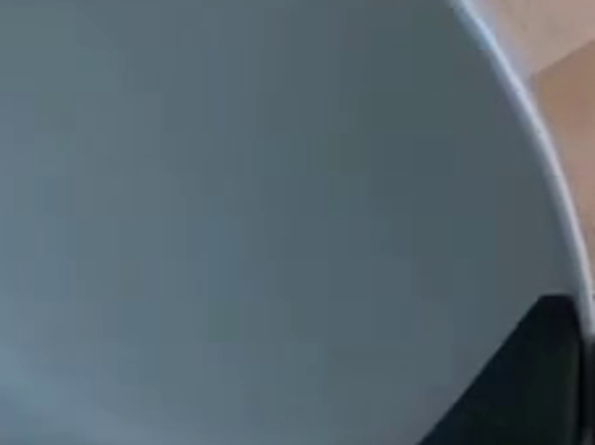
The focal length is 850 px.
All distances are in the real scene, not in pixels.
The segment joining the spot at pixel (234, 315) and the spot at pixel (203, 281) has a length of 8 mm.
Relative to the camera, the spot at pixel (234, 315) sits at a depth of 151 mm.
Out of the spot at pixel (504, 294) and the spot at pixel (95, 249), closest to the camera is the spot at pixel (504, 294).
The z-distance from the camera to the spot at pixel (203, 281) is 153 mm.
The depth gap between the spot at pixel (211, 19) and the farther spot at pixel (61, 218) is 24 mm.
